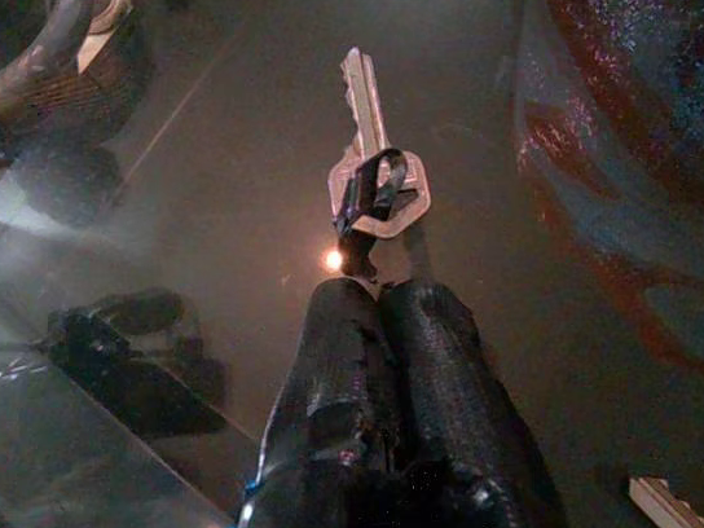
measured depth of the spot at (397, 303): 8.5 centimetres
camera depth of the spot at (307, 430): 6.1 centimetres
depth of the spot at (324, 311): 7.9 centimetres
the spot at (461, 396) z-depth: 6.5 centimetres
